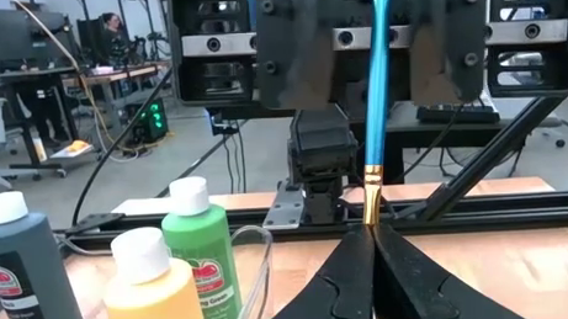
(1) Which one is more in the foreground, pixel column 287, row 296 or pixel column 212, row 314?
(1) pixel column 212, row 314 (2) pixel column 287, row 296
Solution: (1) pixel column 212, row 314
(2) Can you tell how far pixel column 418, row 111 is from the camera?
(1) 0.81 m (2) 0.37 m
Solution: (1) 0.81 m
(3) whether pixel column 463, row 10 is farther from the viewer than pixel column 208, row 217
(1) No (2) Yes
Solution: (1) No
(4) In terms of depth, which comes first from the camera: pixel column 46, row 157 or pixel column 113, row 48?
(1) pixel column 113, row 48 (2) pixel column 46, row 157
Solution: (2) pixel column 46, row 157
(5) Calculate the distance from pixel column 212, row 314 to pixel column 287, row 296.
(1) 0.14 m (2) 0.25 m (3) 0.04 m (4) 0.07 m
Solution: (1) 0.14 m
